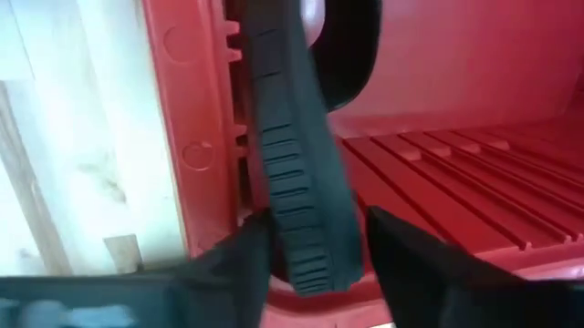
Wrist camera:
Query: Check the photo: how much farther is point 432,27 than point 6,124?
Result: by 2.1 inches
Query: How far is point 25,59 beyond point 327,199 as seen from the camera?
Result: My estimate is 5.0 inches.
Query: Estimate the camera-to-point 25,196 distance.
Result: Looks like 10.2 inches.
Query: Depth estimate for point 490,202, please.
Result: Somewhere near 7.7 inches.
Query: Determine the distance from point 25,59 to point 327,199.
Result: About 10.7 inches.
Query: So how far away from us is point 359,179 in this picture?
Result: I'd say 9.0 inches.
